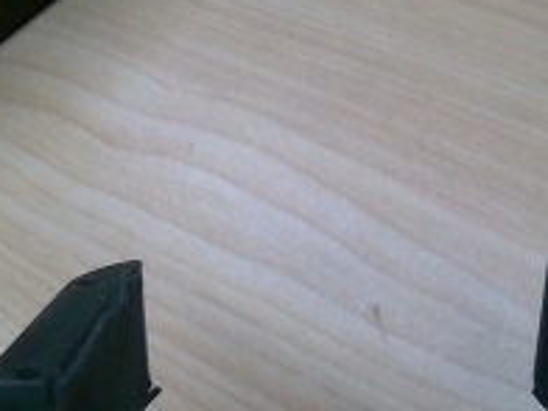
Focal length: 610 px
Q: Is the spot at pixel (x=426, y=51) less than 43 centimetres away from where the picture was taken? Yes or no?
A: yes
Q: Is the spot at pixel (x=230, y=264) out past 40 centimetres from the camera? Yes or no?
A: no
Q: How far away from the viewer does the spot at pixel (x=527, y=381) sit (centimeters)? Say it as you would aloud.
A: fourteen centimetres
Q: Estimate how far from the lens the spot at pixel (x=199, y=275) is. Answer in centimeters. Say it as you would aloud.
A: sixteen centimetres
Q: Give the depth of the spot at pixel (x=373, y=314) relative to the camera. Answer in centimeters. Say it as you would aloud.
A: fifteen centimetres
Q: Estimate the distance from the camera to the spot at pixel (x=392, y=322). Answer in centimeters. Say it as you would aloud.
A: fifteen centimetres
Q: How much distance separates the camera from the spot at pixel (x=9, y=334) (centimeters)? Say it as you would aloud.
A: sixteen centimetres
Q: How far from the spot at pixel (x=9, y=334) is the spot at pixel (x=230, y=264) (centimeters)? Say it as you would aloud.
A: six centimetres
